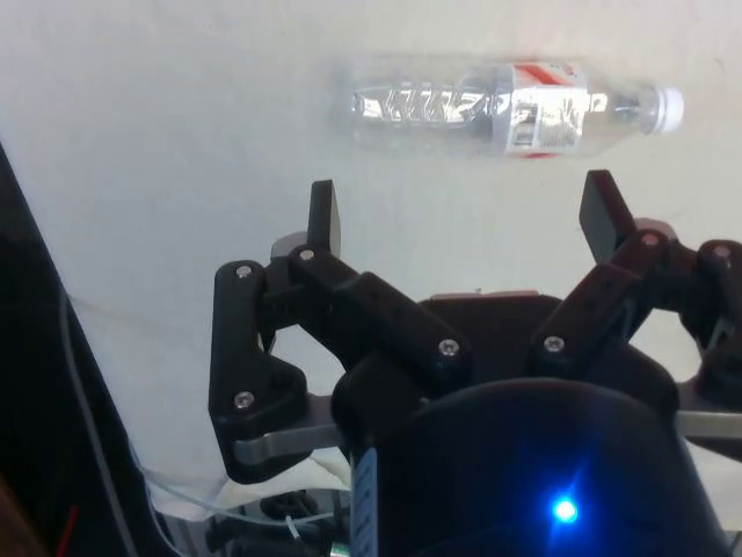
### Relative to the camera, where is the bottle? Axes are x forward, y right, z down; units are cm.
(46.7, 5.0, -12.3)

